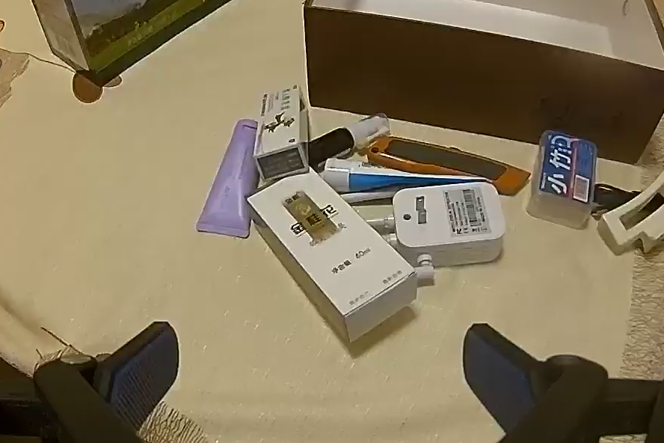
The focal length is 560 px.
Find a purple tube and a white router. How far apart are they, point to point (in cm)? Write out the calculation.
Purple tube: pixel (229, 188), depth ≈ 48.5 cm
White router: pixel (450, 222), depth ≈ 43.1 cm
Gap in the image plane ≈ 18.3 cm
Depth gap = 48.5 − 43.1 = 5.4 cm
Total distance = √(gap in the image plane² + depth gap²) = √(18.3² + 5.4²) = 19.1 cm
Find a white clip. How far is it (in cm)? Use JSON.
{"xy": [641, 211], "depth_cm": 45.5}
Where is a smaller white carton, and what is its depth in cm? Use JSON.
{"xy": [280, 136], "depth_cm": 45.7}
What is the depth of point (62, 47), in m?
0.603
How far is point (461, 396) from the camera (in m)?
0.379
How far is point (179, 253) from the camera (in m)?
0.462
